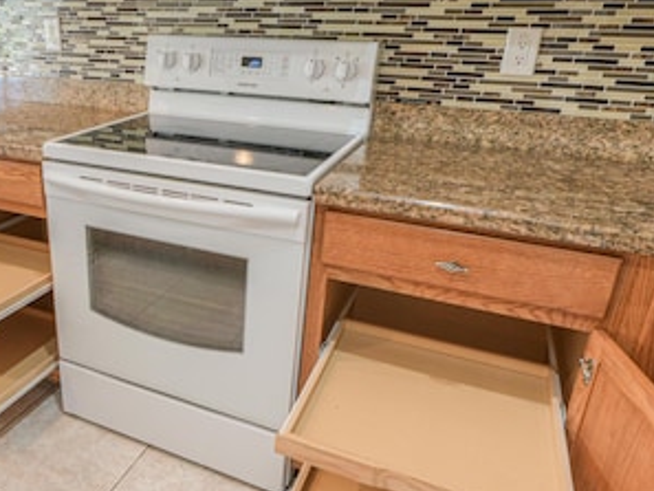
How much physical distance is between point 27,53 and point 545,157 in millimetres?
1747

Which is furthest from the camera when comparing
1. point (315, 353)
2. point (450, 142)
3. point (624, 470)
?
point (450, 142)

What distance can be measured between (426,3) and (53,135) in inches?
42.1

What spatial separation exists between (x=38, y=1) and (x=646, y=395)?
2061 mm

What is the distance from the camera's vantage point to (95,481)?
1.50m

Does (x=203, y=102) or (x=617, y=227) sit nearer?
(x=617, y=227)

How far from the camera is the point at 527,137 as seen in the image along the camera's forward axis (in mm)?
1651

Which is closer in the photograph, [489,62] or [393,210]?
[393,210]

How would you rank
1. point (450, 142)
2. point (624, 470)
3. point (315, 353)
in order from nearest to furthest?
1. point (624, 470)
2. point (315, 353)
3. point (450, 142)

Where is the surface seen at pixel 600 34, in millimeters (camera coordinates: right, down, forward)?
(616, -509, 1569)

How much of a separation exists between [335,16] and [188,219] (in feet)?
2.55

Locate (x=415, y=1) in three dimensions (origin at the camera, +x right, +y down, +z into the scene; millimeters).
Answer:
(211, -654, 1623)

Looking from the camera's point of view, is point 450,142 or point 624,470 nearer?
point 624,470

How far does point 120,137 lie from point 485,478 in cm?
114

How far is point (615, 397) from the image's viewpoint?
3.72 ft

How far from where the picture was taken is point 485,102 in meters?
1.66

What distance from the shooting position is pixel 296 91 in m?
1.68

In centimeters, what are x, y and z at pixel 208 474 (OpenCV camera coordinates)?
(-35, 64, 160)

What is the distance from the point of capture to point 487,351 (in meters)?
1.57

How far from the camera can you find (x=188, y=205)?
50.8 inches

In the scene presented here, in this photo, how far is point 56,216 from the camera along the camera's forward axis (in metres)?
1.42

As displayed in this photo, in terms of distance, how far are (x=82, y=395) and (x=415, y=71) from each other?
134cm

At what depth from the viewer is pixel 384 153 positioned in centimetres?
155
